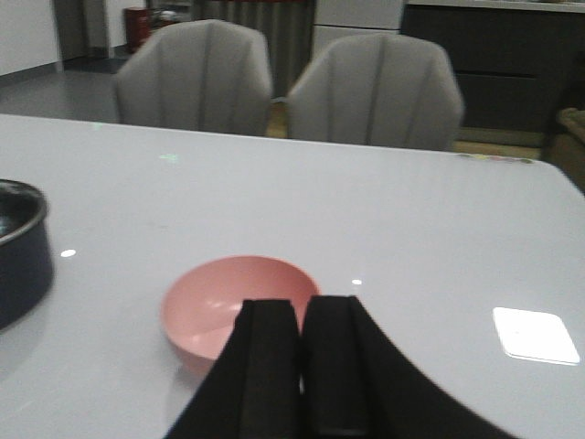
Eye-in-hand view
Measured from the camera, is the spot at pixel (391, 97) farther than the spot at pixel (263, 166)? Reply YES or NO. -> YES.
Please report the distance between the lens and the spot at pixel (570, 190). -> 29.4in.
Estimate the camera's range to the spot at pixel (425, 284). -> 19.8in.
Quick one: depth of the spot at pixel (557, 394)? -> 14.7in.
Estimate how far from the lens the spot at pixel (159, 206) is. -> 25.4in.
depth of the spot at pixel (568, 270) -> 21.2in.
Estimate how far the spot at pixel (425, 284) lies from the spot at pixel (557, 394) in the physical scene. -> 6.3in.
